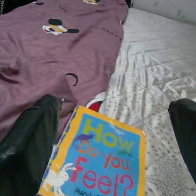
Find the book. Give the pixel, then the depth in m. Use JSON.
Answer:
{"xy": [98, 163], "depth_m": 0.289}

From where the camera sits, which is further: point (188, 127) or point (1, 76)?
point (1, 76)

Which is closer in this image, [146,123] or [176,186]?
[176,186]

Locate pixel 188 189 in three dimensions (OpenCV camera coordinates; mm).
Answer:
(166, 168, 303)

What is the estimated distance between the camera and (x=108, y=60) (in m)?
0.531

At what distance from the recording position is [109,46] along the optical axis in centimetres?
61.3

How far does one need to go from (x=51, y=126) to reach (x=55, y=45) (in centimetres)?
50.3

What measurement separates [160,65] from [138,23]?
0.461m

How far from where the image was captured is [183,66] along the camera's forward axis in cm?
67.4

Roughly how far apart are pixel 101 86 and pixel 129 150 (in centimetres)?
17.0

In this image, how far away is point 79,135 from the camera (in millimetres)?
317

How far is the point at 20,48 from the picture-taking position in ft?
1.616

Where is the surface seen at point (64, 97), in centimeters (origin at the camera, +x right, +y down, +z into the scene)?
(-6.7, -0.1, 34.0)

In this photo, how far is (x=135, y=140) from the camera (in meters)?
0.350

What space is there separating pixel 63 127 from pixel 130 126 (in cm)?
14.9

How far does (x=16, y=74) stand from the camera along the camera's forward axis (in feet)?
1.097

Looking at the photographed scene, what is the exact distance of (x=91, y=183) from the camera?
10.30 inches

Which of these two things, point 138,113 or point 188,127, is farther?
point 138,113
